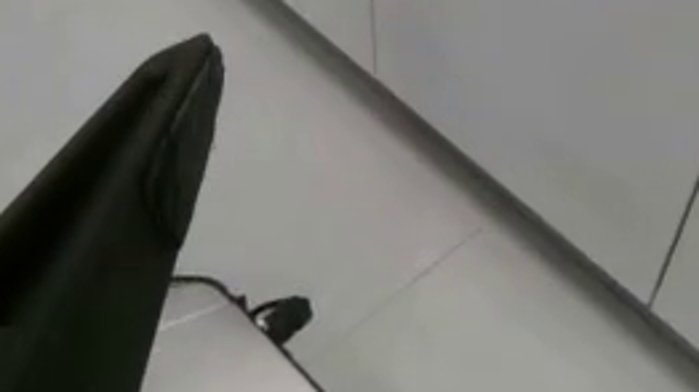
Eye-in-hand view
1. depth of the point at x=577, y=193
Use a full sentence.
By my estimate, the point at x=577, y=193 is 77.4 centimeters from the camera.
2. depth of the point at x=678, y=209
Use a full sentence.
By my estimate, the point at x=678, y=209 is 66.2 centimeters from the camera.
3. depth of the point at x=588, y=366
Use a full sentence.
By my estimate, the point at x=588, y=366 is 86.8 centimeters from the camera.
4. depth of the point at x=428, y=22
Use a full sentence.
By my estimate, the point at x=428, y=22 is 81.7 centimeters from the camera.
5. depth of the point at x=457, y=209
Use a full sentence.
By my estimate, the point at x=457, y=209 is 98.8 centimeters from the camera.
